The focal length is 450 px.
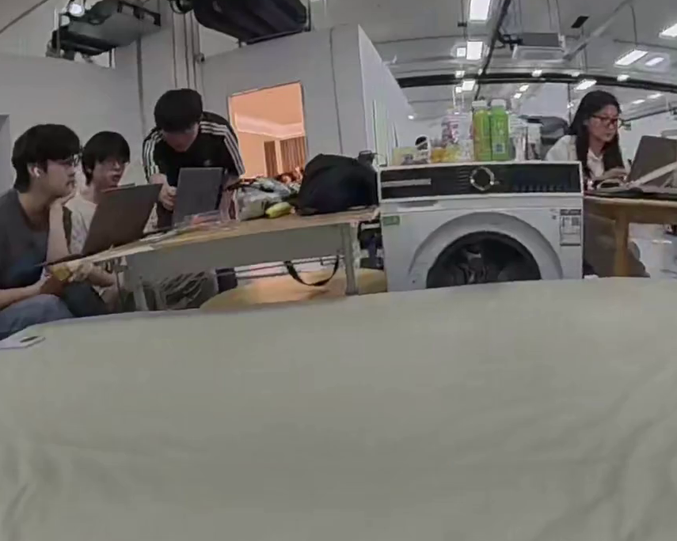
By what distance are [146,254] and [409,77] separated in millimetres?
7086

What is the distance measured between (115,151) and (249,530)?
1.85m

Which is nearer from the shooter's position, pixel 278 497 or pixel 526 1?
pixel 278 497

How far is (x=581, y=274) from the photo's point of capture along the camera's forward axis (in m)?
1.19

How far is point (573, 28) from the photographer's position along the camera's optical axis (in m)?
6.74

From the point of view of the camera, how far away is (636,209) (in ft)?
3.50

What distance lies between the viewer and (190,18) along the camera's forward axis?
5858 mm

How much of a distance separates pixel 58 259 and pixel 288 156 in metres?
5.31

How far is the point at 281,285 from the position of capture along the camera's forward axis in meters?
1.85

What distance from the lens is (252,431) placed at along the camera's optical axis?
0.44 m

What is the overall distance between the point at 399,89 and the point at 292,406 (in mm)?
7847

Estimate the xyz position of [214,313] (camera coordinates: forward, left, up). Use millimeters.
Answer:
(987, 278, -88)

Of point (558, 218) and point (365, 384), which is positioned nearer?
point (365, 384)

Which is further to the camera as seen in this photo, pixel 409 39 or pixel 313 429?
pixel 409 39

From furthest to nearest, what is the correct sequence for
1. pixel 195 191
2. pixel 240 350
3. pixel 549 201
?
pixel 195 191, pixel 549 201, pixel 240 350

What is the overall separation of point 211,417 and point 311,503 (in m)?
0.21

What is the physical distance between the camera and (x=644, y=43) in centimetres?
620.3

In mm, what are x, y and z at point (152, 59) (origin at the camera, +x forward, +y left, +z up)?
(5676, 2627, 3002)

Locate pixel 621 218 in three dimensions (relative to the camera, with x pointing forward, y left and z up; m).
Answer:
(1.109, -0.784, 0.182)

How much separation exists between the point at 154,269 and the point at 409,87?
7.03 meters

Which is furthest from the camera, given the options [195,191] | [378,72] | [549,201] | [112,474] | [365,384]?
[378,72]

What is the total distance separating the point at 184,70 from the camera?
5.90 meters

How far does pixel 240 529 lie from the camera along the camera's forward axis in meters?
0.29
